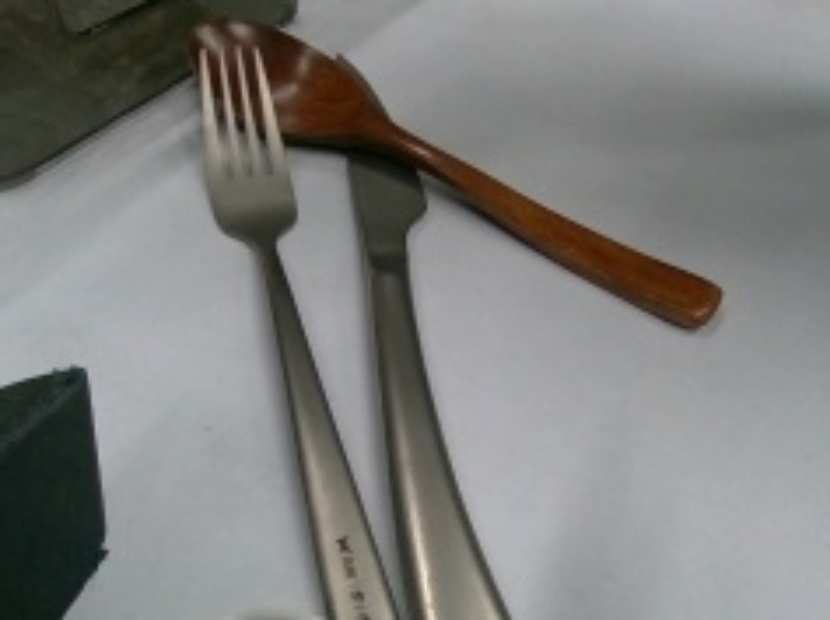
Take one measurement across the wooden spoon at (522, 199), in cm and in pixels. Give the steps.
Physical size ~ 14.8 cm
Endpoints: (271, 79), (720, 293)
Size in pixels = sqrt((720 - 271)**2 + (293 - 79)**2) = 497 px
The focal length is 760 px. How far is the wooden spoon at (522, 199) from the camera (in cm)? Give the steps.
Depth = focal length * physical size / size in pixels = 760 * 14.8 / 497 = 22.6 cm
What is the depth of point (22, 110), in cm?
20.6
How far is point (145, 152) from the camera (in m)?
0.233
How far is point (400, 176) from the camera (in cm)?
23.0
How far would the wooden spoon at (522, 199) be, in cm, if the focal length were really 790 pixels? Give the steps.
Depth = focal length * physical size / size in pixels = 790 * 14.8 / 497 = 23.5 cm
